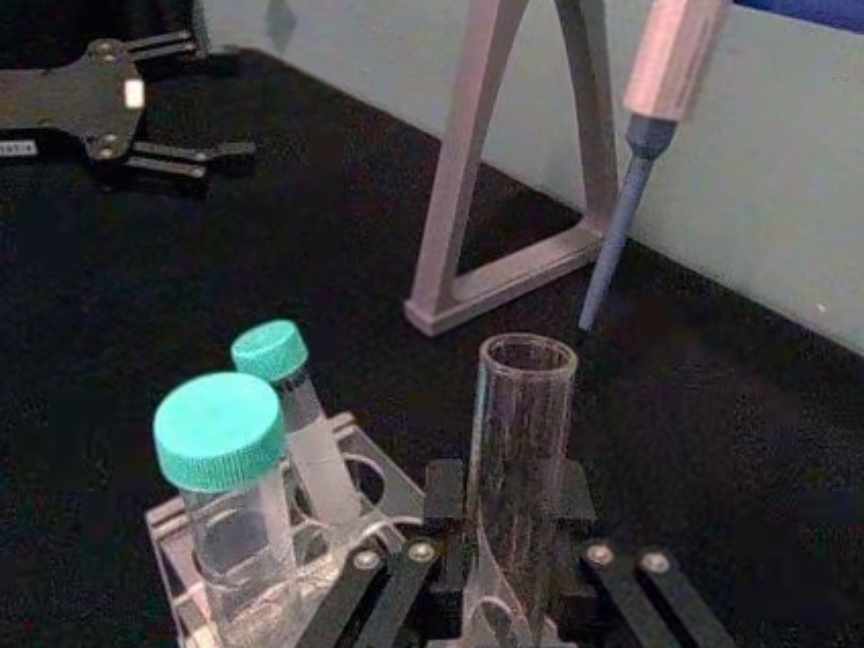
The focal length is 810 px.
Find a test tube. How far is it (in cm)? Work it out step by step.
Pixel: (534, 435)
Edge pixels: (469, 484), (559, 493)
Span in the image = √((559 - 469)² + (493 - 484)²) = 90 px
Real span ≈ 1.6 cm
Depth = focal length · real span / span in the image = 810 · 1.6 / 90 = 14.4 cm
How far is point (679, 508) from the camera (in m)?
0.351
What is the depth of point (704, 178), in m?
0.496
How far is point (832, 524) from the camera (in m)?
0.342
